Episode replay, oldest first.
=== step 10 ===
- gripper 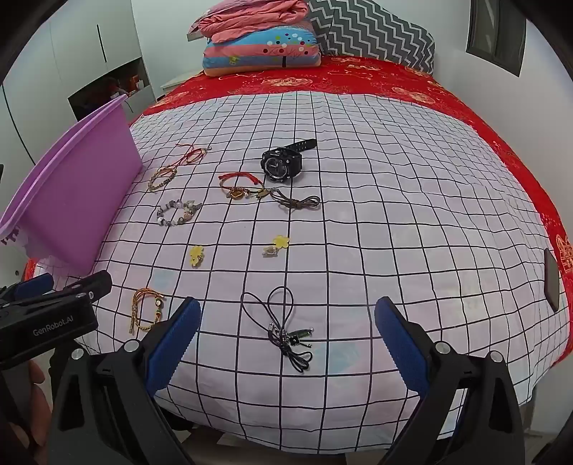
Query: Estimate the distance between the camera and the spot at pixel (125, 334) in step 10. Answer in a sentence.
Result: Looking through the camera, the spot at pixel (125, 334) in step 10 is about 0.218 m away.
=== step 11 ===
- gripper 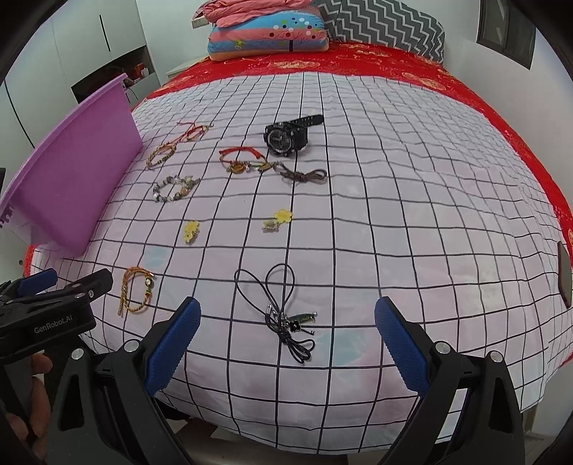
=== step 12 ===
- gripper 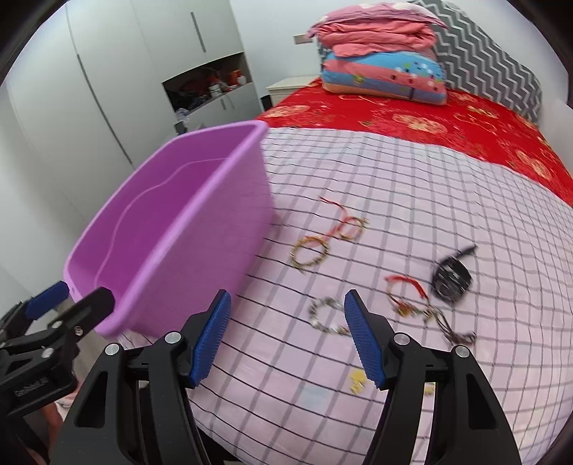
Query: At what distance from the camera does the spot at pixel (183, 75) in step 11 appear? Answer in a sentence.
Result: The spot at pixel (183, 75) in step 11 appears at a camera distance of 0.830 m.
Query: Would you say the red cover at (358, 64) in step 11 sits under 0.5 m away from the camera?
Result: no
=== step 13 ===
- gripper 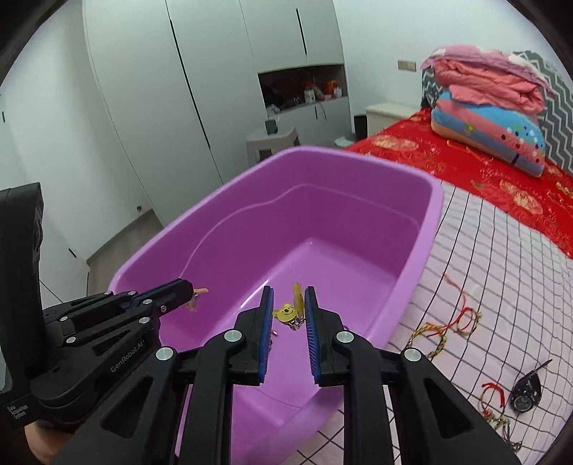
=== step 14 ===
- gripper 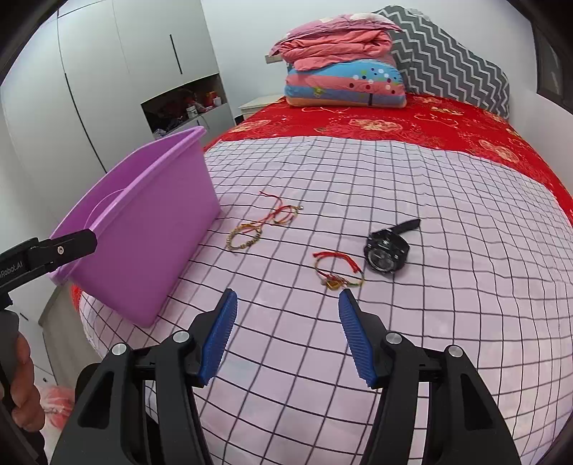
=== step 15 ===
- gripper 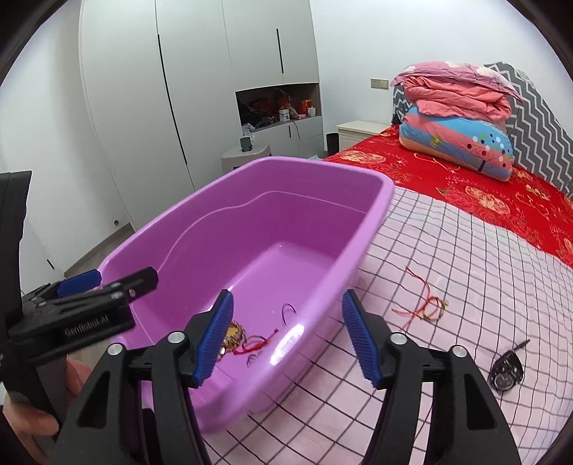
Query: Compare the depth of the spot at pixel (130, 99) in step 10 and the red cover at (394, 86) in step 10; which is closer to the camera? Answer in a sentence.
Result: The nearer to the camera, of the spot at pixel (130, 99) in step 10 and the red cover at (394, 86) in step 10, is the red cover at (394, 86) in step 10.
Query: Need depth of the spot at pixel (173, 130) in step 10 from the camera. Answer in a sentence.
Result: Looking through the camera, the spot at pixel (173, 130) in step 10 is about 0.514 m away.
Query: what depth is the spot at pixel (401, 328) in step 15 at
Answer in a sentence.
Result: The camera is separated from the spot at pixel (401, 328) in step 15 by 0.294 m.
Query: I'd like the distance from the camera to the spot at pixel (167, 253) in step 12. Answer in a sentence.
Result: The camera is separated from the spot at pixel (167, 253) in step 12 by 0.174 m.
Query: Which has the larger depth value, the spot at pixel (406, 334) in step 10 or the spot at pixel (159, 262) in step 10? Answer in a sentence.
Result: Comparing the spot at pixel (406, 334) in step 10 with the spot at pixel (159, 262) in step 10, the object at greater depth is the spot at pixel (159, 262) in step 10.
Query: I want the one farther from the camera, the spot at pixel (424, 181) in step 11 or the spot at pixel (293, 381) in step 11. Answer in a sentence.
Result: As for the spot at pixel (424, 181) in step 11 and the spot at pixel (293, 381) in step 11, the farther away is the spot at pixel (424, 181) in step 11.
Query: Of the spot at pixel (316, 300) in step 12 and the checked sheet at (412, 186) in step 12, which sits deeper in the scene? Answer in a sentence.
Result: Of the spot at pixel (316, 300) in step 12 and the checked sheet at (412, 186) in step 12, the one sitting further away is the checked sheet at (412, 186) in step 12.
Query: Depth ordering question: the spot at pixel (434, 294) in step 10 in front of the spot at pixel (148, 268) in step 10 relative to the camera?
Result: yes
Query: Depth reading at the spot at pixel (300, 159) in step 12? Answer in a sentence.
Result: The image puts the spot at pixel (300, 159) in step 12 at a depth of 0.556 m.
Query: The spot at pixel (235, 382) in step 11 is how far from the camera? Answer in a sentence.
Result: From the lens, the spot at pixel (235, 382) in step 11 is about 0.174 m away.
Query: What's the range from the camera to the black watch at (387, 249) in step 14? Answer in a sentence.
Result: Measured from the camera, the black watch at (387, 249) in step 14 is 0.274 m away.
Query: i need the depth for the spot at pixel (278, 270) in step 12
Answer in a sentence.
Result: Seen from the camera, the spot at pixel (278, 270) in step 12 lies at a depth of 0.359 m.
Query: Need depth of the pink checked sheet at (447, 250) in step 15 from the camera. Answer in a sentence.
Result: The distance between the lens and the pink checked sheet at (447, 250) in step 15 is 0.404 m.
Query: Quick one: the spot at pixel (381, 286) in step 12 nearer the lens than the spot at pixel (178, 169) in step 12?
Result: yes
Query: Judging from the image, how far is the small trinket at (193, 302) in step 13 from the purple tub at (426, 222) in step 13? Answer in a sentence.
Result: The straight-line distance between the small trinket at (193, 302) in step 13 and the purple tub at (426, 222) in step 13 is 0.224 m.
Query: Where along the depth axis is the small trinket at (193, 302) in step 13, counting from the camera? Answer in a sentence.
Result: The small trinket at (193, 302) in step 13 is at a depth of 0.183 m.
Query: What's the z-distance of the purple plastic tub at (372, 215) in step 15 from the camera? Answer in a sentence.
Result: The distance between the lens and the purple plastic tub at (372, 215) in step 15 is 0.210 m.
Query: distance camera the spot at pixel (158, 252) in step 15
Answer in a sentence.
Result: The camera depth at the spot at pixel (158, 252) in step 15 is 0.273 m.
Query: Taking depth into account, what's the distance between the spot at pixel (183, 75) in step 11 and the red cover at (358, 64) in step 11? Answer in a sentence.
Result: Taking depth into account, the spot at pixel (183, 75) in step 11 and the red cover at (358, 64) in step 11 are 0.894 m apart.
